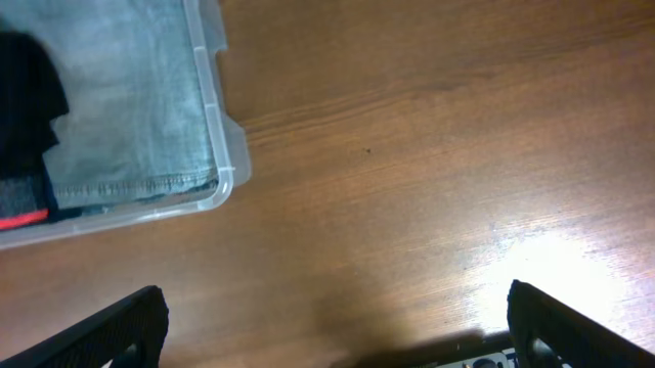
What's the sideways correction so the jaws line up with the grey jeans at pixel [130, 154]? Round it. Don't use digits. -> left: nineteen centimetres
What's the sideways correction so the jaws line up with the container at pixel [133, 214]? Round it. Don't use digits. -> left: eighteen centimetres
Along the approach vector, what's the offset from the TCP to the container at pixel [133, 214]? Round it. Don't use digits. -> twenty centimetres
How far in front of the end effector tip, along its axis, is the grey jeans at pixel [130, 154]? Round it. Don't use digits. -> twenty-three centimetres
